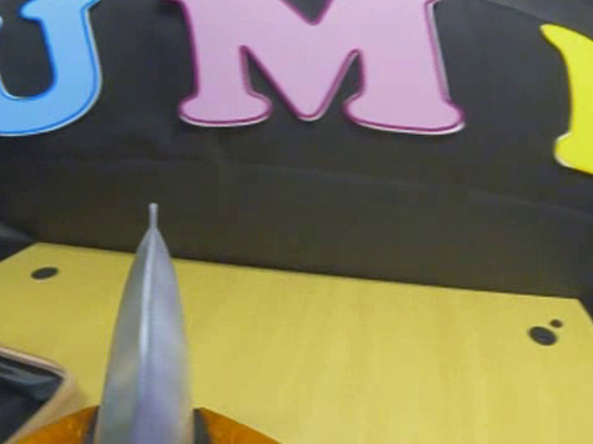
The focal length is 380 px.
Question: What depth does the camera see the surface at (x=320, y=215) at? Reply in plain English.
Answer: From where the picture was taken, the surface at (x=320, y=215) is about 58 cm away.

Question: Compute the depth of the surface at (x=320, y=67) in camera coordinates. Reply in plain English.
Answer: In this image, the depth of the surface at (x=320, y=67) is roughly 46 cm.

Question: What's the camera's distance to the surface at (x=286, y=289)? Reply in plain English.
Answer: The distance between the lens and the surface at (x=286, y=289) is 59 cm.

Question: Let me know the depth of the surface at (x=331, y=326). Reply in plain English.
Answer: The surface at (x=331, y=326) sits 52 cm from the camera.

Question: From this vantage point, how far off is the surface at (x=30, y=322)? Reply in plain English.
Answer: The distance between the lens and the surface at (x=30, y=322) is 43 cm.

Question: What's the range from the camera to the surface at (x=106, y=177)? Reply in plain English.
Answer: From the look of it, the surface at (x=106, y=177) is 55 cm from the camera.

